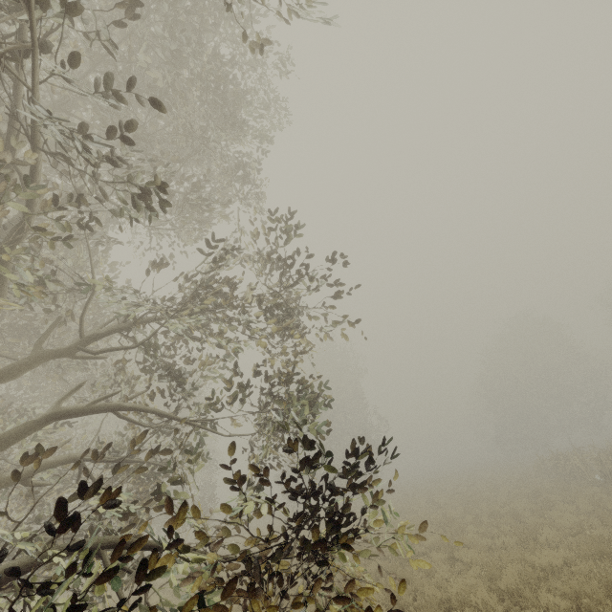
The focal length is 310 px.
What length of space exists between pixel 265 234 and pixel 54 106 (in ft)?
19.4

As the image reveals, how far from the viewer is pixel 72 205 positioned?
150 inches

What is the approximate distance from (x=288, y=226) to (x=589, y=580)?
407 inches

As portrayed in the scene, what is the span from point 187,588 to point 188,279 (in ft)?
15.9

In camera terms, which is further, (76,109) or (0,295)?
(76,109)

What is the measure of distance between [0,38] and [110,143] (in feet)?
21.1

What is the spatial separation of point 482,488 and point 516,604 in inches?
754

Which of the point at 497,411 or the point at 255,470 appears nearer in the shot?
the point at 255,470

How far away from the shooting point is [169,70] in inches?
275

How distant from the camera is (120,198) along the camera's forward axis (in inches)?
144

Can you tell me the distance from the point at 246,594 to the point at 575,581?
7.78 metres

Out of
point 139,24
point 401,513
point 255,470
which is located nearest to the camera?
point 255,470

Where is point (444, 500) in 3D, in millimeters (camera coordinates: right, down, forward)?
(9123, 12848, 20203)

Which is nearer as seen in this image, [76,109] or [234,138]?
[234,138]

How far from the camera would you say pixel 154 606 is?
90.3 inches

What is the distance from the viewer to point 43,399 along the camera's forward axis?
12.2 m

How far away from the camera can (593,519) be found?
1123 centimetres

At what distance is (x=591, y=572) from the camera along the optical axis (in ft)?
24.9

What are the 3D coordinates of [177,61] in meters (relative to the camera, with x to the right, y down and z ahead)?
(-2.92, -5.55, 6.96)

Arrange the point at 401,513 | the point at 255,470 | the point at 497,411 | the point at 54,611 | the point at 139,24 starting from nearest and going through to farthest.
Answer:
the point at 54,611 → the point at 255,470 → the point at 139,24 → the point at 401,513 → the point at 497,411

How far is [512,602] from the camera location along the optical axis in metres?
7.26
